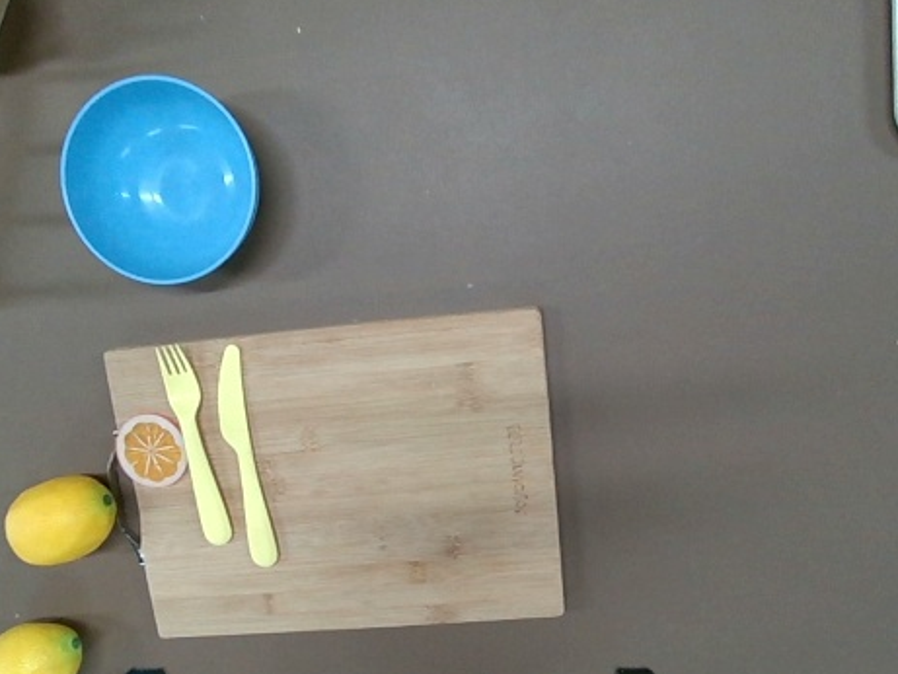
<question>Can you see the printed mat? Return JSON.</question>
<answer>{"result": false}</answer>
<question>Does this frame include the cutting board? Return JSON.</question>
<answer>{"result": true}</answer>
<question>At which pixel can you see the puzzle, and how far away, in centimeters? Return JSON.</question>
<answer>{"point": null, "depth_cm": null}</answer>
